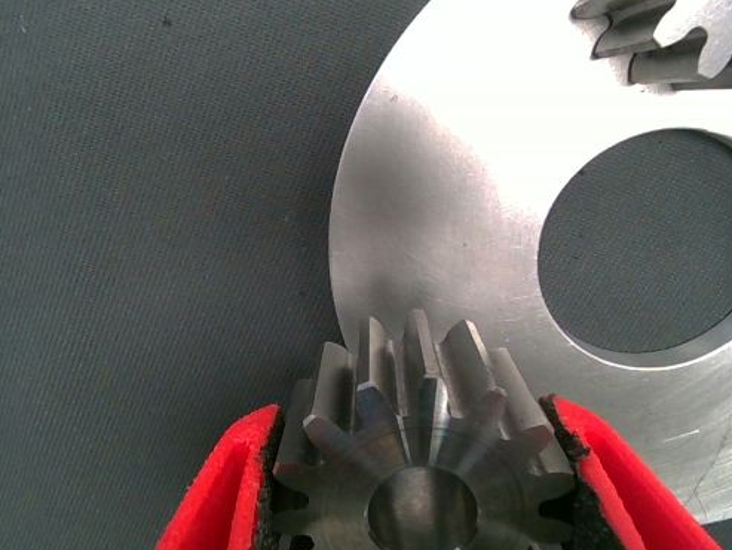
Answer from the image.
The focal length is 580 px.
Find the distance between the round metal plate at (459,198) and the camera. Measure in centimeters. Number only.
11.0

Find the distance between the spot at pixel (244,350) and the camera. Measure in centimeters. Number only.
12.7

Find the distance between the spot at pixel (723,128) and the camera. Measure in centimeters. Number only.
10.4

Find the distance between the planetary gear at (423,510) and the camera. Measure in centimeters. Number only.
7.9

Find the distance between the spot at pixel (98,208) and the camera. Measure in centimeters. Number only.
11.9

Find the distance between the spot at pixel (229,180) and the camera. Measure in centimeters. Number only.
11.7

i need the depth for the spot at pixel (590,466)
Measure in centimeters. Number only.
7.6

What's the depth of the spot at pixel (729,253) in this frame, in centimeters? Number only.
11.7

